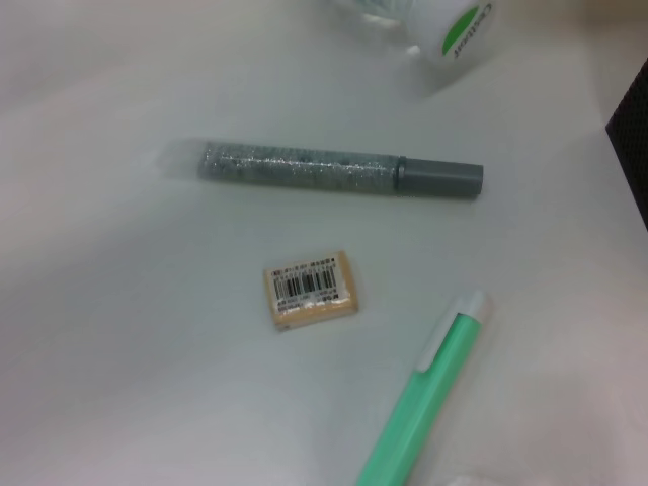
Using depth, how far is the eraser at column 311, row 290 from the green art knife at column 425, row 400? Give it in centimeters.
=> Approx. 5.5 centimeters
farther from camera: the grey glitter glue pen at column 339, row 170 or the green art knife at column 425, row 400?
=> The grey glitter glue pen
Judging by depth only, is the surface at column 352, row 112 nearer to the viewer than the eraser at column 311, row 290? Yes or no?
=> No
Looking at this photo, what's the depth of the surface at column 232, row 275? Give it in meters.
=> Approx. 0.237 meters
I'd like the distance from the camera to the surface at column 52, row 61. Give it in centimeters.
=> Approx. 28.2 centimeters
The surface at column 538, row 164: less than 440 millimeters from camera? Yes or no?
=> Yes
